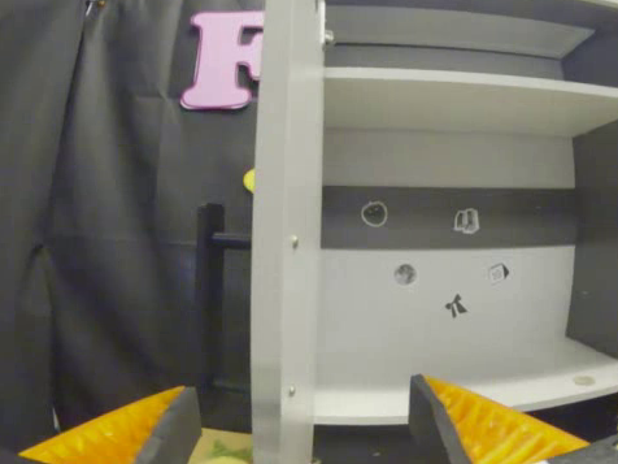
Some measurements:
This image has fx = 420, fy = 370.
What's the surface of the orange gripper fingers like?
The orange fingers have a ridged, ribbed surface.

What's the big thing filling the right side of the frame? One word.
Cabinet

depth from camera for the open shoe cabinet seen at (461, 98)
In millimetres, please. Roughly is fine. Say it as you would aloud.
four hundred fifty-one millimetres

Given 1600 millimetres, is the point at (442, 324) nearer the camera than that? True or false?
true

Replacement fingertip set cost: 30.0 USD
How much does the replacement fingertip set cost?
30.0 USD

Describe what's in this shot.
A wrist-camera view of an open white and grey cabinet with shelves and small stickers on its back panel, next to a black cloth backdrop with a pink letter on it, with two gripper fingers at the bottom.

